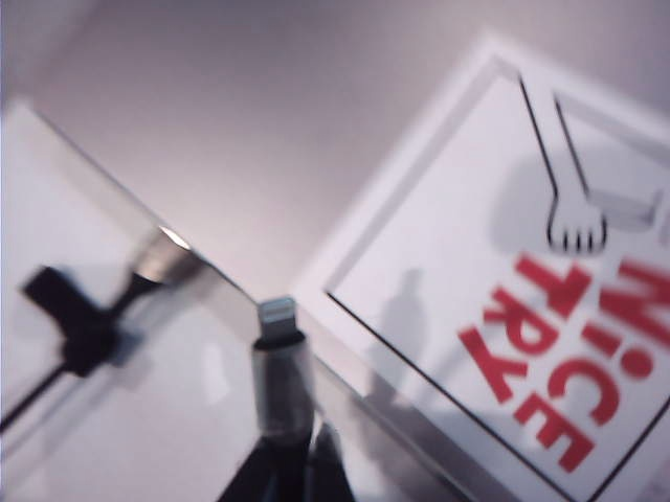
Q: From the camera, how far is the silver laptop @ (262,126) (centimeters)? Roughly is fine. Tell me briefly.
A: The camera sees the silver laptop @ (262,126) at a depth of 14 centimeters.
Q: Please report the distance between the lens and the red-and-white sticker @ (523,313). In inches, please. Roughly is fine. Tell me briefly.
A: The distance between the lens and the red-and-white sticker @ (523,313) is 4 inches.
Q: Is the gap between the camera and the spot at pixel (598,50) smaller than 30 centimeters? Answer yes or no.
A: yes
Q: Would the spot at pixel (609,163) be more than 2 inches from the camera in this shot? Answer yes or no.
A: yes
